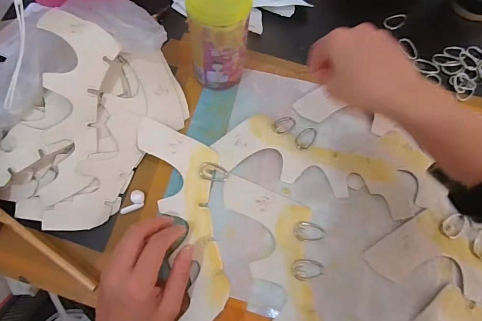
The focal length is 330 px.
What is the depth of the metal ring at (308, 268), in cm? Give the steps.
Edges: (291, 270), (322, 270)
Physical size: about 3.2 cm
Apparent size = 322 - 291 = 31 px
Depth = focal length * physical size / apparent size = 330 * 3.2 / 31 = 34.1 cm
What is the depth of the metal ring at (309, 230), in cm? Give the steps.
Edges: (293, 231), (324, 231)
Physical size: about 3.3 cm
Apparent size = 324 - 293 = 31 px
Depth = focal length * physical size / apparent size = 330 * 3.3 / 31 = 35.1 cm
